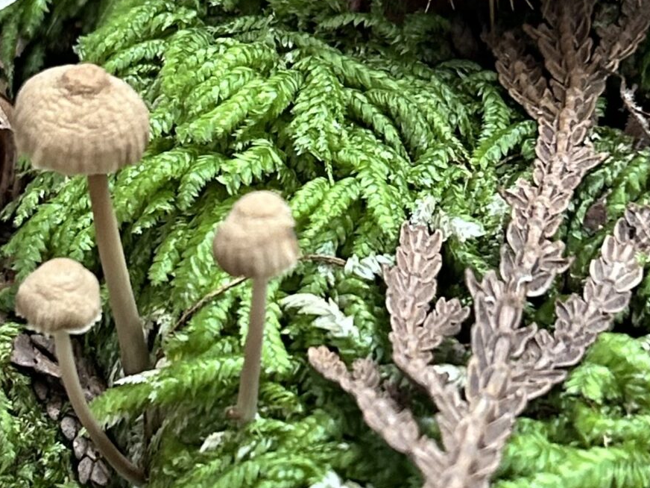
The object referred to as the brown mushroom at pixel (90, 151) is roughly 1.3 inches long.
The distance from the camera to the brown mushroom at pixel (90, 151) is 7.6 inches.
